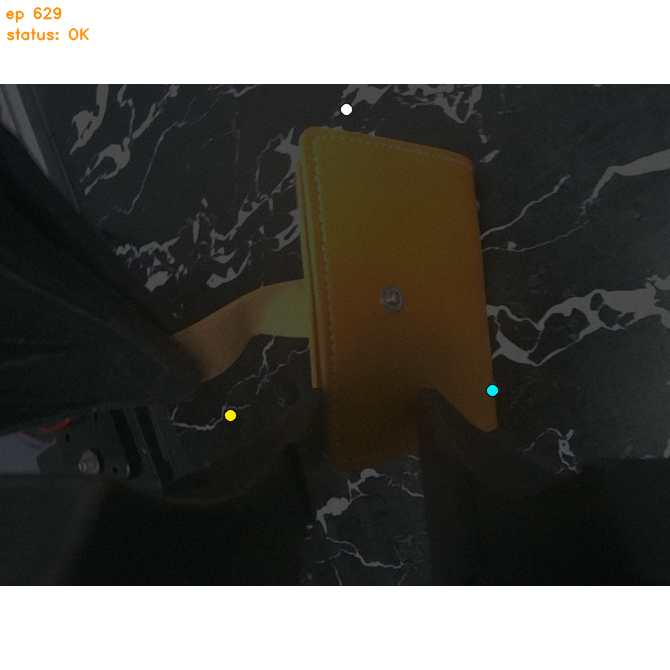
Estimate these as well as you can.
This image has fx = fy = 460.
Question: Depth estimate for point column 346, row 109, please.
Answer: 21.5 cm

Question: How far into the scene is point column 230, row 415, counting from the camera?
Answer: 26.5 cm

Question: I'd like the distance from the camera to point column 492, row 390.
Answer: 17.8 cm

